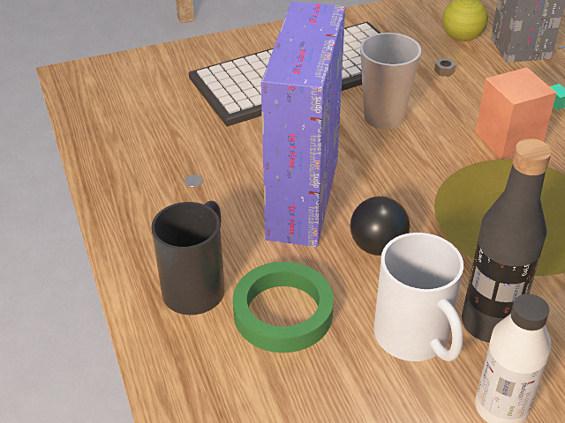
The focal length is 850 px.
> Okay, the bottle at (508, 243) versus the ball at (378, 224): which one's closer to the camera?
The bottle.
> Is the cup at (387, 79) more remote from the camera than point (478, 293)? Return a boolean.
True
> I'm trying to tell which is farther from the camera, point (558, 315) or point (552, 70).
Point (552, 70).
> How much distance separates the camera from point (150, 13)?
~2814 mm.
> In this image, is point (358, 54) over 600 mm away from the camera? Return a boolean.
True
